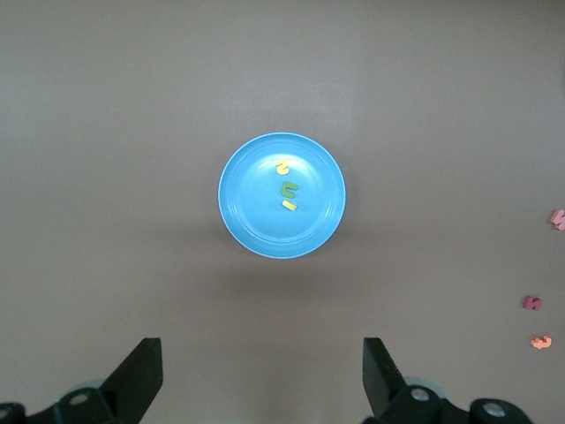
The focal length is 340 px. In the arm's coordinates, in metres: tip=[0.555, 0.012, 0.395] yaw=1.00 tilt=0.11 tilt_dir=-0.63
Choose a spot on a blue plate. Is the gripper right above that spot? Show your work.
Blue plate: at (255, 217)
Where the gripper would land: (280, 206)
Gap right in the image ~ -0.040 m
Gap up in the image ~ -0.016 m
Image right, in the arm's axes = (cos(yaw), sin(yaw)) = (cos(1.00), sin(1.00)) = (0.540, 0.841)
Image up, in the arm's axes = (-sin(yaw), cos(yaw)) = (-0.841, 0.540)
Move = gap right * image right + gap up * image up = -0.040 * (0.540, 0.841) + (-0.016) * (-0.841, 0.540) = (-0.008, -0.042) m
Goal = tip + move = (0.555, 0.012) + (-0.008, -0.042) = (0.547, -0.030) m
Distance to move = sqrt((-0.008)**2 + (-0.042)**2) = 0.043 m
Lined up (within 0.02 m)? 0.043 >= 0.02, so no
